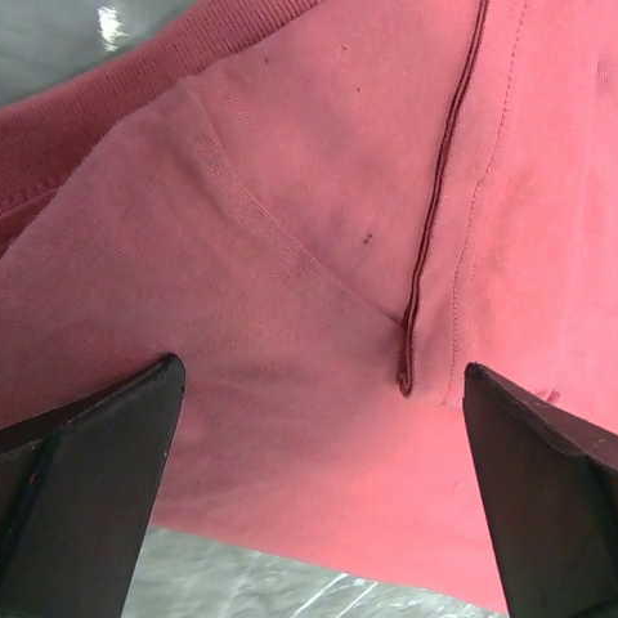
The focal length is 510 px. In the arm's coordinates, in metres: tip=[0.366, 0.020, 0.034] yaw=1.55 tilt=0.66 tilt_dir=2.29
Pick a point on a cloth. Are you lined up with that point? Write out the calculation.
Cloth: pixel (354, 232)
Where the gripper would land if lowered vertically: (294, 346)
Error right in the image ≈ 0.022 m
Error up in the image ≈ 0.034 m
Image right, in the arm's axes = (cos(yaw), sin(yaw)) = (cos(1.55), sin(1.55)) = (0.021, 1.000)
Image up, in the arm's axes = (-sin(yaw), cos(yaw)) = (-1.000, 0.021)
Move = error right * image right + error up * image up = 0.022 * (0.021, 1.000) + 0.034 * (-1.000, 0.021) = (-0.034, 0.023) m
Goal = tip + move = (0.366, 0.020) + (-0.034, 0.023) = (0.332, 0.043) m
Length of the move = sqrt((-0.034)^2 + 0.023^2) = 0.041 m
Lined up (within 0.02 m)? 0.041 >= 0.02, so no
